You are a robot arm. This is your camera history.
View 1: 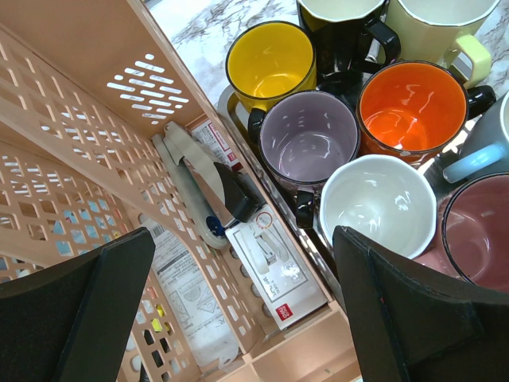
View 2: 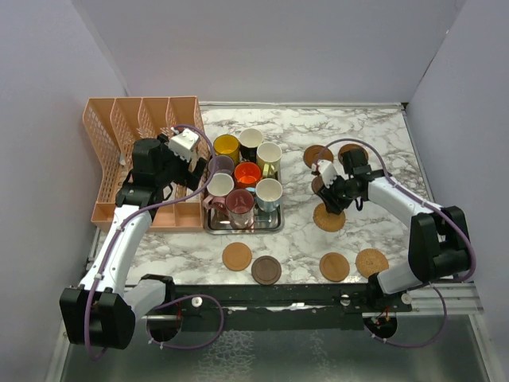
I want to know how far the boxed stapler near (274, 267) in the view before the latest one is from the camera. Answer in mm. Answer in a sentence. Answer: Its depth is about 301 mm.
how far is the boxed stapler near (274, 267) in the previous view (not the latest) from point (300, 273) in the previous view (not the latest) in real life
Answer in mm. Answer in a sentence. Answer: They're about 25 mm apart.
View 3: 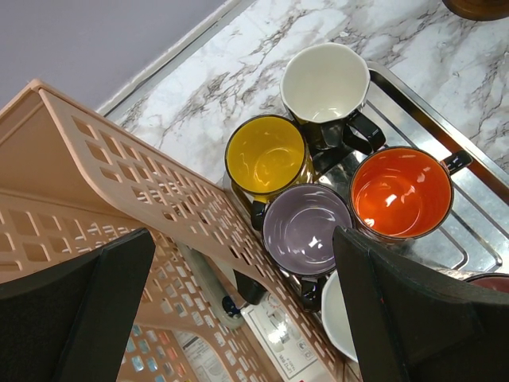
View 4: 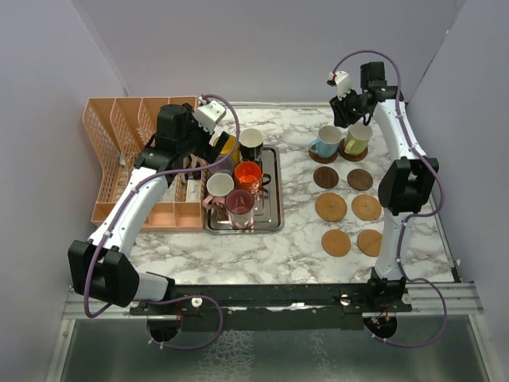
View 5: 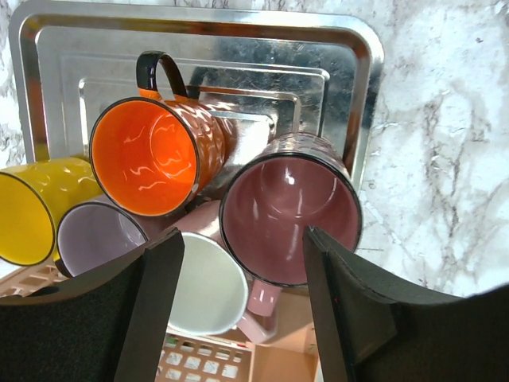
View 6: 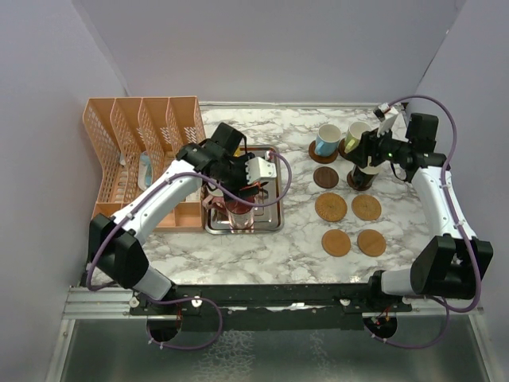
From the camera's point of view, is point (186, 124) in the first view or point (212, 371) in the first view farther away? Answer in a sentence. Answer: The more distant is point (186, 124) in the first view.
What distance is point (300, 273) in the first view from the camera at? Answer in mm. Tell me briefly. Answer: 293 mm from the camera.
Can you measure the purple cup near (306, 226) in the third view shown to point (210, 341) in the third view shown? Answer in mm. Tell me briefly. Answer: Roughly 164 mm.
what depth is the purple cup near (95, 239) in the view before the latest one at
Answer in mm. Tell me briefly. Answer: Roughly 296 mm.
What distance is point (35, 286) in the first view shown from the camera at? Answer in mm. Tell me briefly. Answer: Roughly 78 mm from the viewpoint.
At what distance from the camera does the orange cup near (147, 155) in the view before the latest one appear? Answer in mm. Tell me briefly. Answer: About 296 mm from the camera.
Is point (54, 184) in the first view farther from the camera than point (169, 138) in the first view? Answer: no
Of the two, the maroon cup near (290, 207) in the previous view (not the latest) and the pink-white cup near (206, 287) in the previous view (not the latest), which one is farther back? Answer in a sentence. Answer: That's the maroon cup.
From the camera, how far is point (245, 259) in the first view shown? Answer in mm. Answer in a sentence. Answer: It's 309 mm away.
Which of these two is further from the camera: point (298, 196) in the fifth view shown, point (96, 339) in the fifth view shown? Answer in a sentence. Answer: Point (298, 196) in the fifth view shown is farther.
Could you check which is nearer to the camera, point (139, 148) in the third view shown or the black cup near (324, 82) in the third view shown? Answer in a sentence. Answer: Point (139, 148) in the third view shown is in front.
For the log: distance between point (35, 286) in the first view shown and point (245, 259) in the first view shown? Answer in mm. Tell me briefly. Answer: Straight line: 239 mm.
